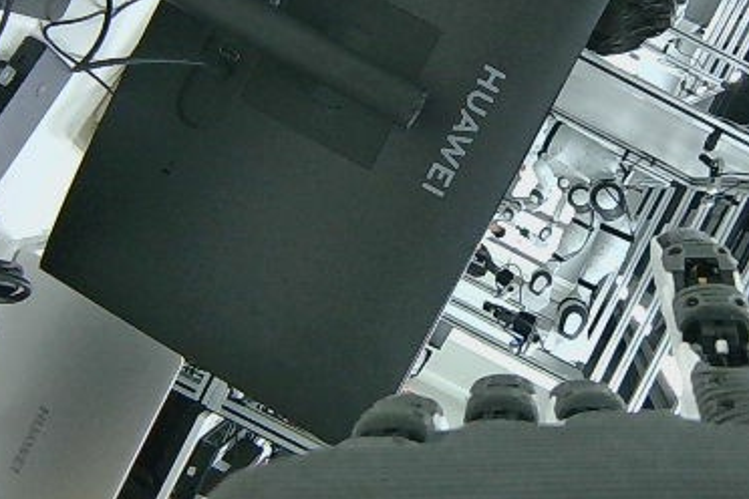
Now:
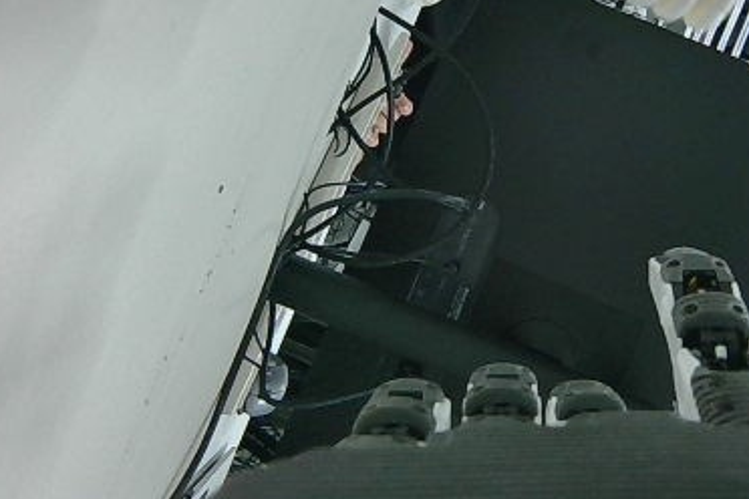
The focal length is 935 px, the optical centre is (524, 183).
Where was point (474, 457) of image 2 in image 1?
on the gripper
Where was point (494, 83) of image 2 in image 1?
out of view
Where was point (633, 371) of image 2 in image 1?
[427, 77]
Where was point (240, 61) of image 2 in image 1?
out of view
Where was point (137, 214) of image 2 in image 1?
out of view
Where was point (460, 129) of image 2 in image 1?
out of view
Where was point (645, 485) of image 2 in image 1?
on the gripper
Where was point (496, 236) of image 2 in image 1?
out of view
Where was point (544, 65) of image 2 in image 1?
out of view
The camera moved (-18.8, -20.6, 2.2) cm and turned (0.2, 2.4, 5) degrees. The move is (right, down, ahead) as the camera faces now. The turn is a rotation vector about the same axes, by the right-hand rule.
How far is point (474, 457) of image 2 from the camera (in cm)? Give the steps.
Same point in image 1: it moves with the camera, so can't triangulate
Depth ≈ 9.3 cm
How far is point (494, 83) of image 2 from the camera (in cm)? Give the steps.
Same point in image 1: out of view, so can't triangulate
Depth ≈ 69.8 cm
